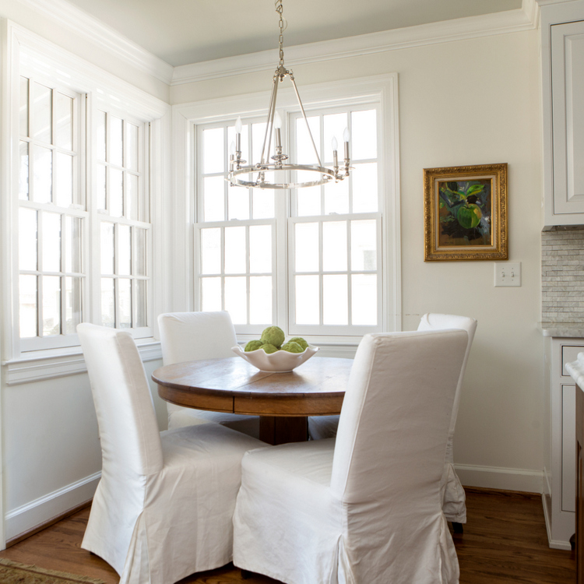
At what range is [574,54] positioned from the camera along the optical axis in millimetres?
2303

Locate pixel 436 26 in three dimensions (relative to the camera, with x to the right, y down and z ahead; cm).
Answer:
(81, -149, 282)

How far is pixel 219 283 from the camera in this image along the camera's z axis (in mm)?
3422

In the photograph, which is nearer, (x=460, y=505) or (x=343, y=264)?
(x=460, y=505)

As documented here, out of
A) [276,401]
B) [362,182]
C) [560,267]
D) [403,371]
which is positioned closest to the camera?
[403,371]

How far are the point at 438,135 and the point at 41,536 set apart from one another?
9.40ft

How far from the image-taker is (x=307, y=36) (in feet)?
9.73

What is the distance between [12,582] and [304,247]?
2.23 metres

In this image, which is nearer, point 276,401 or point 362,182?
point 276,401

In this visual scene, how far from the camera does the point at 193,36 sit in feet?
9.75

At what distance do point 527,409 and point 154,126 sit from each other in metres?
2.88

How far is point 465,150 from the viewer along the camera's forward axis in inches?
110

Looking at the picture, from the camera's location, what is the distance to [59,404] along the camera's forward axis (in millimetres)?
2502

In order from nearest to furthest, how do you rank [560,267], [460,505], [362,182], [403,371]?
[403,371] < [460,505] < [560,267] < [362,182]

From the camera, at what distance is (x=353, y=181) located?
3152 millimetres

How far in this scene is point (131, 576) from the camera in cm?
172

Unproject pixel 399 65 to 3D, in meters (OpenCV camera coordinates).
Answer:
(0.63, -1.33, 2.94)

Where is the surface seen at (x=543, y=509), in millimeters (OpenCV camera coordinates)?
(1244, 1075, 2477)

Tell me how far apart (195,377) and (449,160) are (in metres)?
1.86

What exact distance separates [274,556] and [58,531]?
120cm

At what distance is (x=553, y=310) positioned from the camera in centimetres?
262

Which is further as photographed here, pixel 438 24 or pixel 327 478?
pixel 438 24

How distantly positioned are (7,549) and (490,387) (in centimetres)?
245
